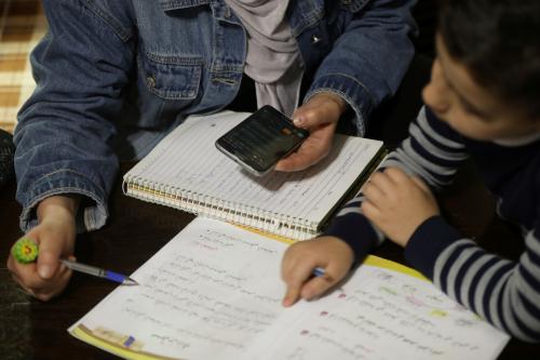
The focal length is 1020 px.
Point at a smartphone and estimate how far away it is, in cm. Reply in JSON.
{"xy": [261, 141], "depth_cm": 126.5}
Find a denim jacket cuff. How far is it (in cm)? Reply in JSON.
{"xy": [66, 186], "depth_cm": 125.5}
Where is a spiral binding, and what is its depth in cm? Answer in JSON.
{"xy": [219, 209], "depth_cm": 124.2}
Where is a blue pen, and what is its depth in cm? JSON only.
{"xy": [99, 272], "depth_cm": 115.6}
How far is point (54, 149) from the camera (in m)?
1.283
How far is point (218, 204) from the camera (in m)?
1.241
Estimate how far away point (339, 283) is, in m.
1.138
